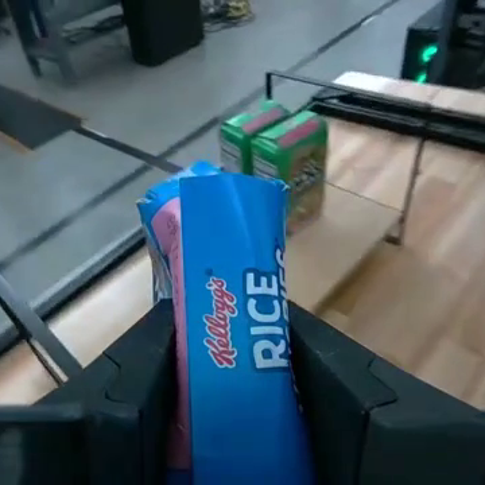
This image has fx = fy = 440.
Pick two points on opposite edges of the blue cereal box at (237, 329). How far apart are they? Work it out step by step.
Real size ~ 1.9 cm
Edge pixels: (186, 332), (286, 328)
Size in the image = sqrt((286 - 186)**2 + (332 - 328)**2) = 100 px
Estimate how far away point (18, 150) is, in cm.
271.2
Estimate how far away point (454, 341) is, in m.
0.436
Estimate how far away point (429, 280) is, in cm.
49.5
